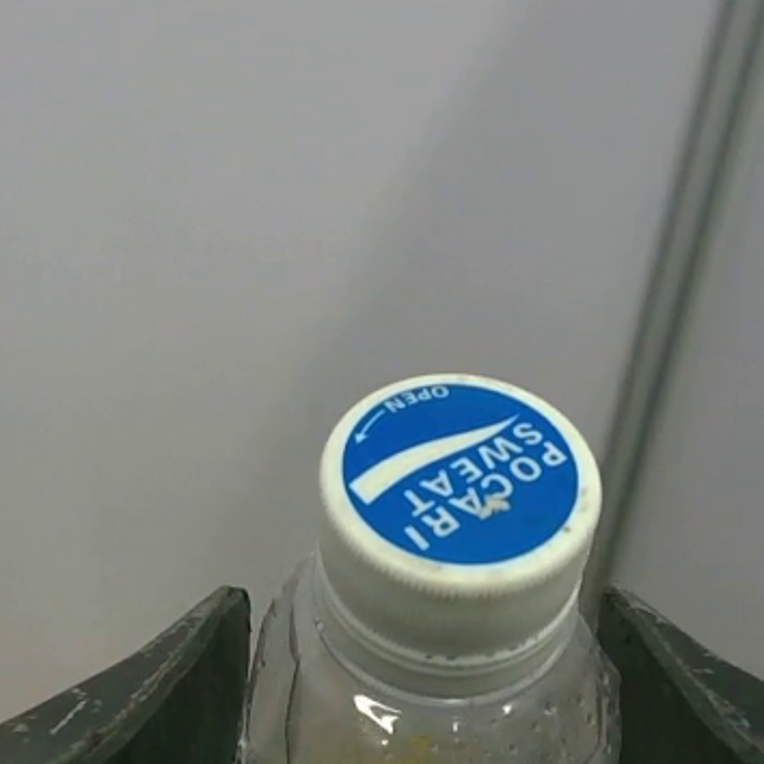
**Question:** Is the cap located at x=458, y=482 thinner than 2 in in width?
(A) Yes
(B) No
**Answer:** (A) Yes

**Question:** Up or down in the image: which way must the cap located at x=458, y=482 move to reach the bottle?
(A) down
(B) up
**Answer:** (A) down

